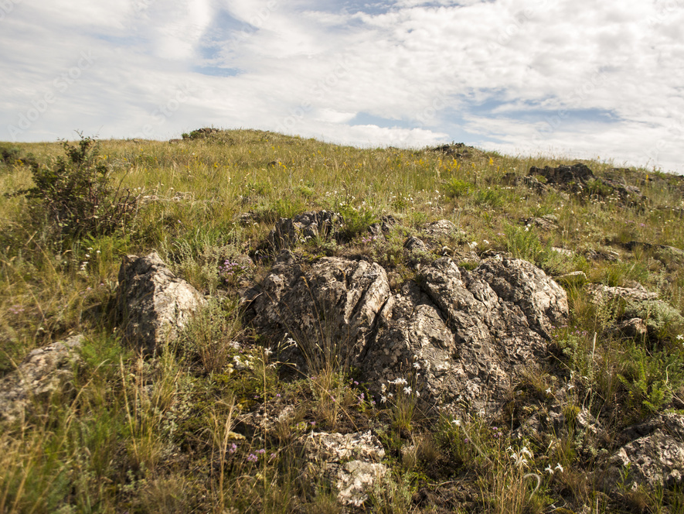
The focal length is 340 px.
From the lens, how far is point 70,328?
334 centimetres

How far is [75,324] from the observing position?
3.39 metres

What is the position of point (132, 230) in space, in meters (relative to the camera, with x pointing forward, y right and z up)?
(4.89, -2.92, 0.37)

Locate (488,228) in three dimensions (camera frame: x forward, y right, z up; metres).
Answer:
(5.60, 2.43, 0.47)

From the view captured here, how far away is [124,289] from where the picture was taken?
3717mm

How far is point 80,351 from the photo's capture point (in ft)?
9.16

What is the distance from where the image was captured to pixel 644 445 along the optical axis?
233cm

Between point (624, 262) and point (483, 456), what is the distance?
4.50 m

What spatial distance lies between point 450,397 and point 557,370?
1.08m

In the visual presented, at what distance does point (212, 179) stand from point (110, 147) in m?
9.09

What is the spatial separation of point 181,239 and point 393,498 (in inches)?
155

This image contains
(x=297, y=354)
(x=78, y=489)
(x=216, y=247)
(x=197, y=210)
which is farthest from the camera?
(x=197, y=210)

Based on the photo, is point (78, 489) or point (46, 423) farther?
point (46, 423)

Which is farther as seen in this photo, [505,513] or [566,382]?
[566,382]

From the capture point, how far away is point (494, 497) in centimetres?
217

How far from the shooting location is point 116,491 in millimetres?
2187

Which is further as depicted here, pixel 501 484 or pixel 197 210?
pixel 197 210

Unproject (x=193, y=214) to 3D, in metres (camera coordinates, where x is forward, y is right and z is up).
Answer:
(5.40, -2.30, 0.66)

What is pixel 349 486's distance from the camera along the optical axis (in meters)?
2.27

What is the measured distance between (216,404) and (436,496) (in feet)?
5.80

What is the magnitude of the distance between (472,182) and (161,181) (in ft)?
24.0

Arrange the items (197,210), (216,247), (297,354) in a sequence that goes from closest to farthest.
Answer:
(297,354), (216,247), (197,210)

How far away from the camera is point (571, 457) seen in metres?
2.39
